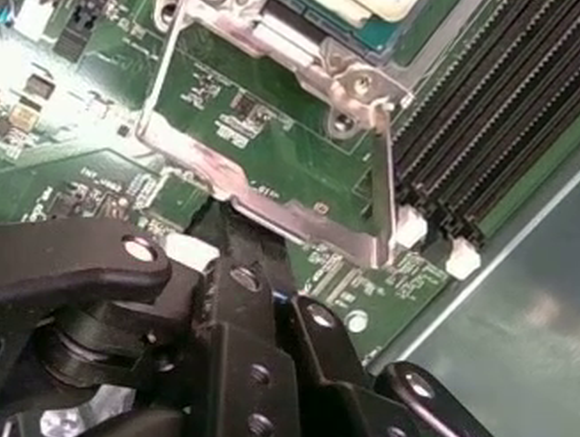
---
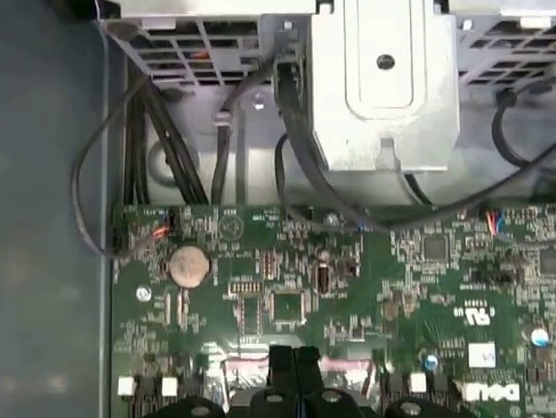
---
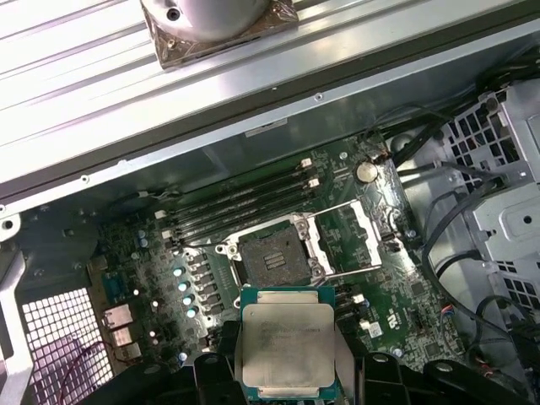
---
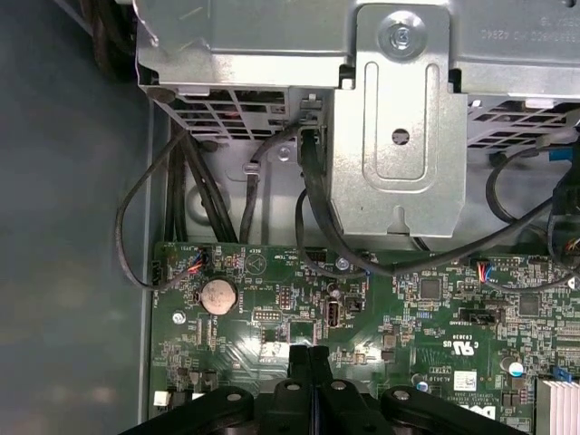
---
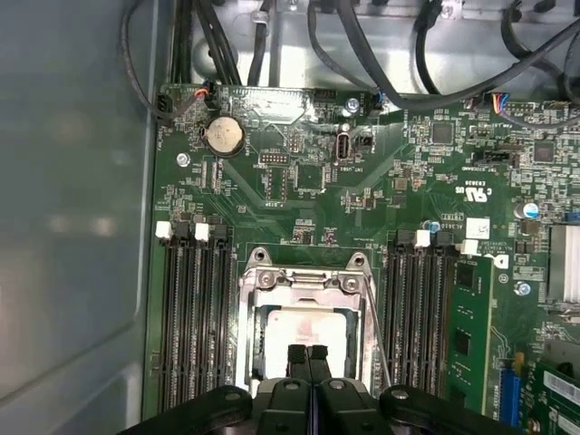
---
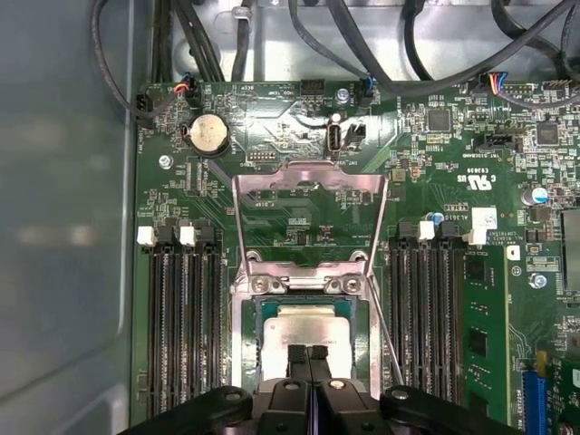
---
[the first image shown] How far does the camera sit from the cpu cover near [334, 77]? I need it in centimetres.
19.3
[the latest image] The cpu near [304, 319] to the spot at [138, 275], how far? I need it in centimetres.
8.8
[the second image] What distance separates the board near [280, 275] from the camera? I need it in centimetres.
22.9
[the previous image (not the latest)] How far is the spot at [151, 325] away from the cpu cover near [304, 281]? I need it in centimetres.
9.0
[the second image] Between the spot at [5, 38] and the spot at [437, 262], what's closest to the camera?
spot at [5, 38]
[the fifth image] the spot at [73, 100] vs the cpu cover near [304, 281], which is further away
cpu cover near [304, 281]
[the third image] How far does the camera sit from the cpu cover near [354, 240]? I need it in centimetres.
32.6
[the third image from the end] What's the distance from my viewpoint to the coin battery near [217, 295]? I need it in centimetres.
20.4
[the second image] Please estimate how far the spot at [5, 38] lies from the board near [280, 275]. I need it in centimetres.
15.3
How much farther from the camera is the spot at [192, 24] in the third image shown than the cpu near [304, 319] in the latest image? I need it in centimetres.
16.1
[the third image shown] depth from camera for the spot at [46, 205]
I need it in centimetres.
22.0
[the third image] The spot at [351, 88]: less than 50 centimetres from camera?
Yes.
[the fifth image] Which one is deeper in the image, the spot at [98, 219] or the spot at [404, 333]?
spot at [404, 333]
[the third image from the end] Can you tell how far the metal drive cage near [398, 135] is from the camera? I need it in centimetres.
13.0
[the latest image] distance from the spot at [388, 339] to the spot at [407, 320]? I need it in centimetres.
1.3
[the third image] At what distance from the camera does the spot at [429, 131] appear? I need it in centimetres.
33.8
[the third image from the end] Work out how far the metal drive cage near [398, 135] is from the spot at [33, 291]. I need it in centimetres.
13.6
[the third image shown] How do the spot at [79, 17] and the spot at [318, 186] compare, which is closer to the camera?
spot at [318, 186]
